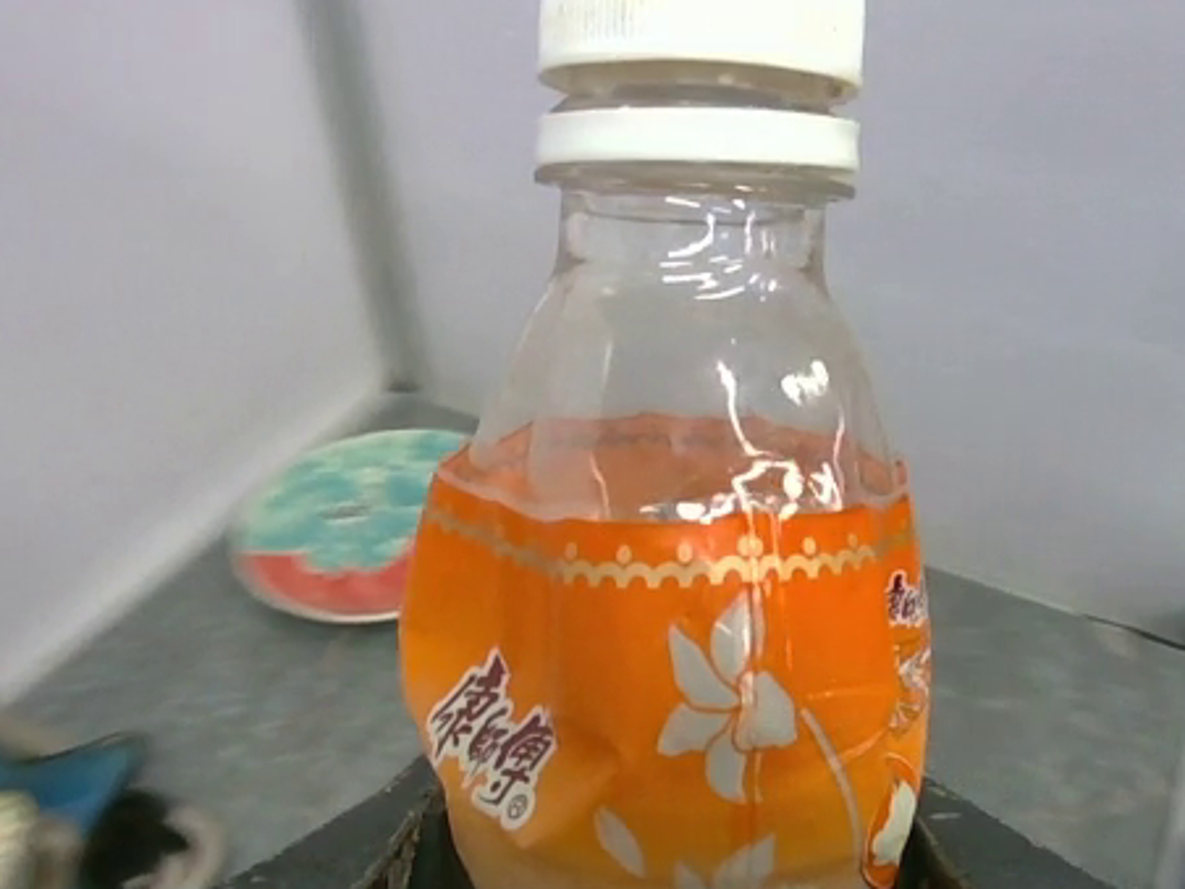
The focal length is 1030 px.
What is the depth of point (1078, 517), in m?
0.746
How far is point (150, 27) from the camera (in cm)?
65.4
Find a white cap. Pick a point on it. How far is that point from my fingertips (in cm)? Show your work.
Where the fingertips would meet: at (672, 730), depth ≈ 14.9 cm
White cap: at (782, 19), depth ≈ 8.6 cm
Ahead = object depth - fingertip depth = 8.6 - 14.9 = -6.3 cm
Right of the fingertips ≈ 1.0 cm
Down from the fingertips ≈ -6.7 cm
Straight-line distance = √(ahead² + right² + down²) = √((-6.3)² + 1.0² + (-6.7)²) = 9.3 cm
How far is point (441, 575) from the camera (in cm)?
9.8
